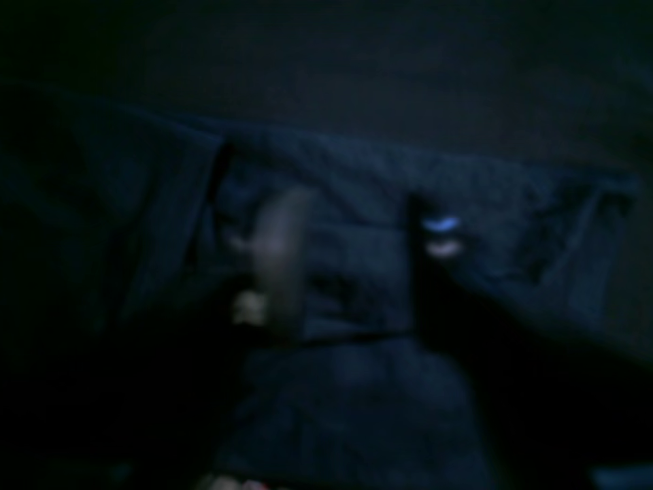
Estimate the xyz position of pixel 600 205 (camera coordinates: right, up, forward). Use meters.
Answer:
(0.165, 0.024, 0.213)

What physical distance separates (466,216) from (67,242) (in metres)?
0.246

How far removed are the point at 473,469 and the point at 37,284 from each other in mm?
294

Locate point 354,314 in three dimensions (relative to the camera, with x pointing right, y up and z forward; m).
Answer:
(0.018, -0.042, 0.226)

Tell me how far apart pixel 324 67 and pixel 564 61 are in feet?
0.489

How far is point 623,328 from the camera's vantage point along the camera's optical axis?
21.1 cm

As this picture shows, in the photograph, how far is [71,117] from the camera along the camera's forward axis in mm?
248

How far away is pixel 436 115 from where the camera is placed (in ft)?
0.740

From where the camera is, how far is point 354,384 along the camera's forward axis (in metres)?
0.227

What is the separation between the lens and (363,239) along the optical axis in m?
0.224

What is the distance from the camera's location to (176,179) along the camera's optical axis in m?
0.215

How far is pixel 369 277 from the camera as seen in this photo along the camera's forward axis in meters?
0.222

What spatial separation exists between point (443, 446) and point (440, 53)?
9.47 inches

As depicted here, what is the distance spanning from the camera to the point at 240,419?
0.759 ft

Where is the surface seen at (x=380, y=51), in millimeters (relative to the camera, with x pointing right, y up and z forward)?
(34, 120, 230)

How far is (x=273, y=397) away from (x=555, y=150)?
0.748 ft

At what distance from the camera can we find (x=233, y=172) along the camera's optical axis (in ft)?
0.730

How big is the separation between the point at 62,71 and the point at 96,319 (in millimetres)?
160
